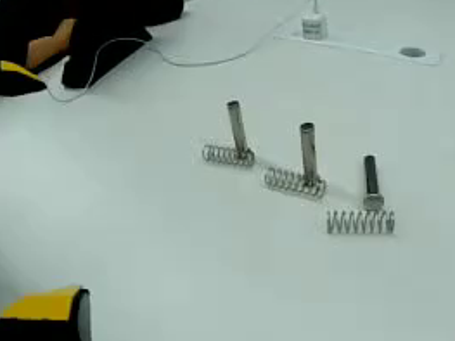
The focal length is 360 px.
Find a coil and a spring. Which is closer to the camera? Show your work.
Coil: pixel (229, 156), depth ≈ 35.7 cm
Spring: pixel (339, 220), depth ≈ 26.5 cm
Depths: 26.5 < 35.7
Closer: spring
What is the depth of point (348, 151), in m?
0.346
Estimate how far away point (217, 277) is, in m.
0.239
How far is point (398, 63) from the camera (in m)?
0.502
